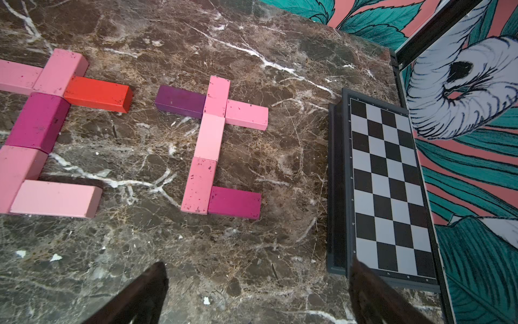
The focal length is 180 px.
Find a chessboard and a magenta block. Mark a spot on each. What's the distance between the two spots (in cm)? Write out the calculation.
Chessboard: at (380, 226), depth ≈ 22.6 cm
Magenta block: at (232, 203), depth ≈ 21.4 cm
Gap in the image plane ≈ 18.4 cm
Depth gap = 22.6 − 21.4 = 1.2 cm
Distance = √(gap in the image plane² + depth gap²) = √(18.4² + 1.2²) = 18.4 cm
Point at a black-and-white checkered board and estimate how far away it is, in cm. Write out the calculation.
Location: (392, 247)
Edge pixels: (378, 106), (396, 277)
Size in pixels = √((396 − 378)² + (277 − 106)²) = 172 px
True size ≈ 22.6 cm
Distance from the camera = focal length × true size ÷ size in pixels = 180 × 22.6 ÷ 172 = 23.7 cm
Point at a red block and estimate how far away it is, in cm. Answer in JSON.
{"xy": [89, 92], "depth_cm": 21.3}
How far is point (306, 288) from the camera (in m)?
0.218
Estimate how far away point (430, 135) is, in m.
0.385
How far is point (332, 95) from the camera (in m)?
0.327
